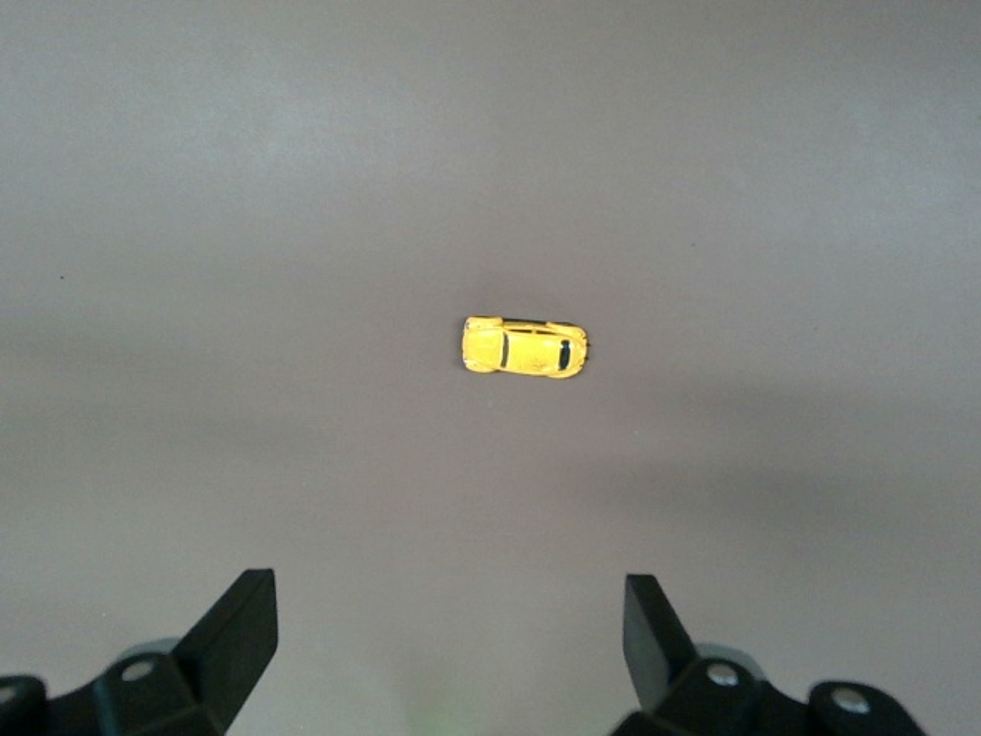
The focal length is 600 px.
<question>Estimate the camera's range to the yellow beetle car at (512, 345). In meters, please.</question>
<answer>0.490 m</answer>
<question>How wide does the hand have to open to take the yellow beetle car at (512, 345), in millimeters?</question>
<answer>46 mm</answer>
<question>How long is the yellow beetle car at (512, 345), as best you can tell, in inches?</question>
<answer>4.1 in</answer>
